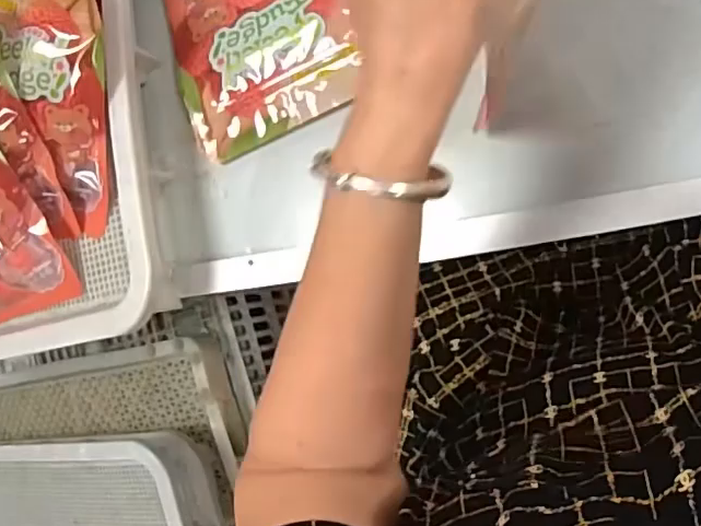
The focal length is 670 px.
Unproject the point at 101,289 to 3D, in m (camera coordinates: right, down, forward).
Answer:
(-0.209, 0.025, 0.537)

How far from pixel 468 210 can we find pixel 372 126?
0.700ft

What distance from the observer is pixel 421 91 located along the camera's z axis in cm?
23.4

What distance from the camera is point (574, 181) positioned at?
42.7 centimetres

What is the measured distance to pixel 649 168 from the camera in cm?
40.8

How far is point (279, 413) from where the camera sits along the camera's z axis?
0.315 m

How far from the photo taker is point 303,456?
0.309 metres

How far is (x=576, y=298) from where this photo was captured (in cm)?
56.3

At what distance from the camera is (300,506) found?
0.960 feet

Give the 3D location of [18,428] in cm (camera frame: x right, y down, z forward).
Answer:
(-51.4, 26.1, 92.3)

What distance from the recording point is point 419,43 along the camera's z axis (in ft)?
0.744

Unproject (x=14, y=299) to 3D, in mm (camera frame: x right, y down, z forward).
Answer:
(-314, 40, 568)

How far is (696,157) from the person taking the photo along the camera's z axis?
40.0 cm
